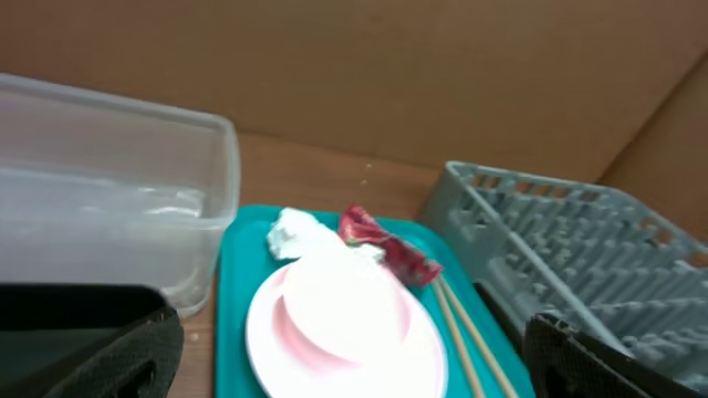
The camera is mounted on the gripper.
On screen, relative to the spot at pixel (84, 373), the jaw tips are higher.
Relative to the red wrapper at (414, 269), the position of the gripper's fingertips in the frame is lower.
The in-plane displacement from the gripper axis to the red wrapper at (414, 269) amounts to 6.8 centimetres right and 18.2 centimetres down.
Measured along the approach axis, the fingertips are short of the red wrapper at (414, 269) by 26.6 centimetres.
